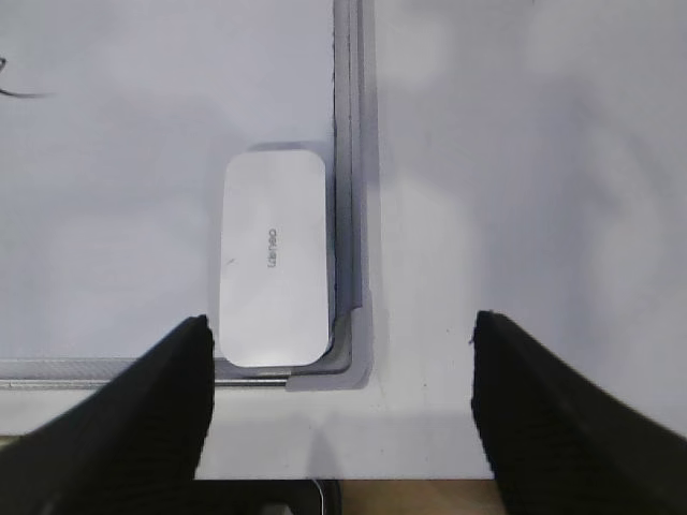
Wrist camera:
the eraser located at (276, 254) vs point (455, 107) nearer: eraser located at (276, 254)
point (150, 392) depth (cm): 8.6
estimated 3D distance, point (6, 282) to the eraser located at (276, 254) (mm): 180
